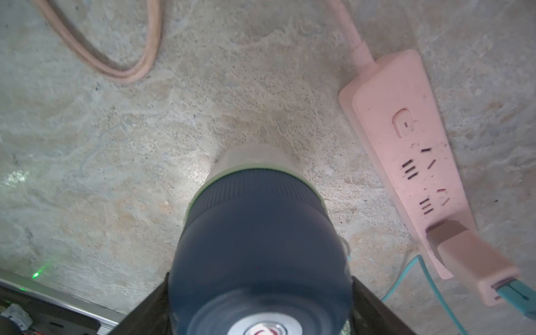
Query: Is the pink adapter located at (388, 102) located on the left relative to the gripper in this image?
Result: No
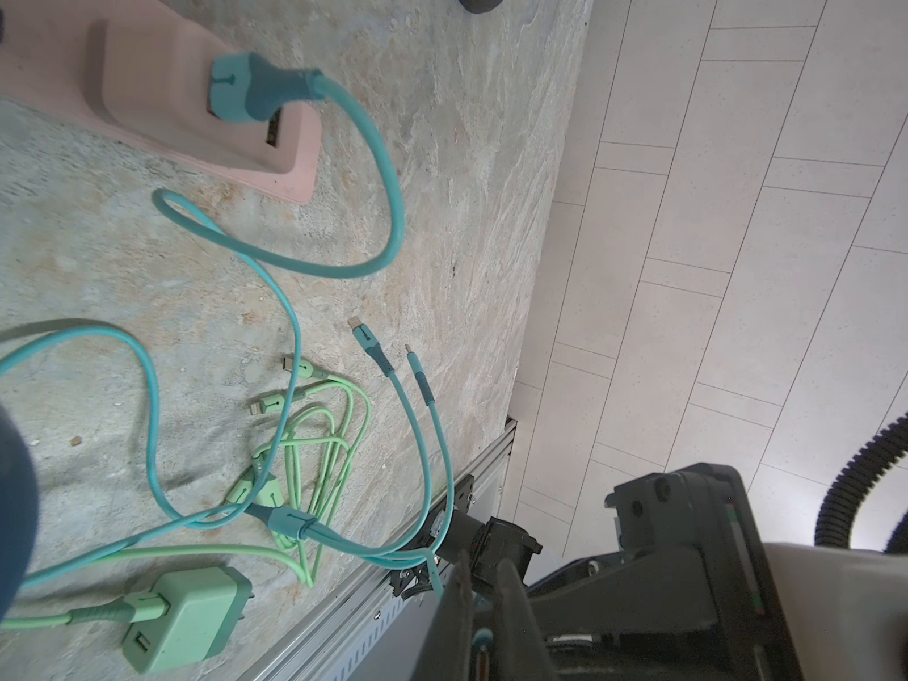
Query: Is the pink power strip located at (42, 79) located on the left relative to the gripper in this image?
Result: Yes
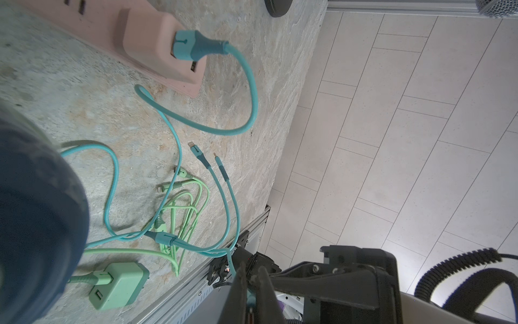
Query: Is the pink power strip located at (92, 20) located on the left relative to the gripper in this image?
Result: Yes
